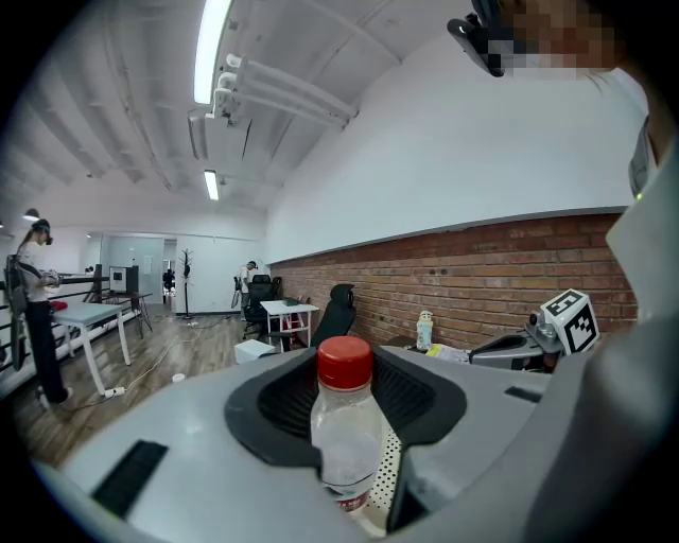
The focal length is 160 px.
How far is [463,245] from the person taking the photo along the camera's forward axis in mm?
748

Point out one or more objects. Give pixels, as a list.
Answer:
- bottle [345, 425]

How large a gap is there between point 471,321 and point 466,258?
344 millimetres

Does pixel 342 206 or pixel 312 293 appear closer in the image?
pixel 342 206

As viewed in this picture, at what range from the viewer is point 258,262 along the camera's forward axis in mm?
4361

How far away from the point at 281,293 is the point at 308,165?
257.4cm

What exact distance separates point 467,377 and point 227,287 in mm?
4931

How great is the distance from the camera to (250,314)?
2513 millimetres

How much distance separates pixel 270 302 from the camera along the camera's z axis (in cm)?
227.0

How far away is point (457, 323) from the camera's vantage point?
0.75 meters

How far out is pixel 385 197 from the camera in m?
1.03

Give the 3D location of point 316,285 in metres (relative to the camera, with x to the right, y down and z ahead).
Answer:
(-0.311, 0.214, 2.081)

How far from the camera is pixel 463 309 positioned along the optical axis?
0.74m

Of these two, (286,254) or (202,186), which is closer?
(286,254)

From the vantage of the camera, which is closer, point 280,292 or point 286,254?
point 286,254

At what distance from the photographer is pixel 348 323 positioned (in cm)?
106.0

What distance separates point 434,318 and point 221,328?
3772 mm

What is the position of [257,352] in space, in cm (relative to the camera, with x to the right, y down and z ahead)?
(-96.4, 96.7, 162.1)
